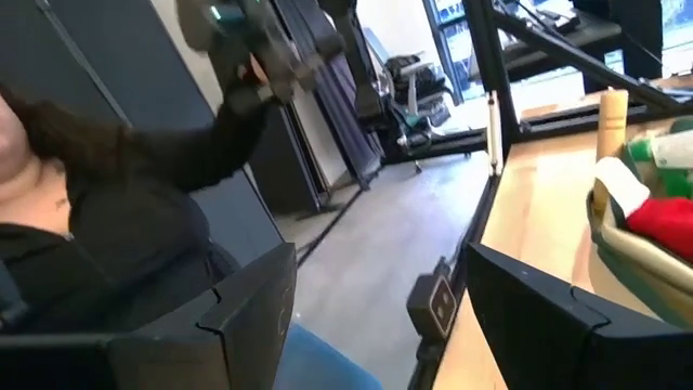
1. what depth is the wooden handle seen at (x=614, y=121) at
Looks like 10.1 in.
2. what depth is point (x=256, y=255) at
Looks like 88.4 in.
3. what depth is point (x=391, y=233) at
Looks like 89.2 in.
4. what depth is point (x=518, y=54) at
Looks like 36.5 in.
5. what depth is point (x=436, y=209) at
Looks like 90.5 in.
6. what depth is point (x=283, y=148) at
Looks like 118.1 in.
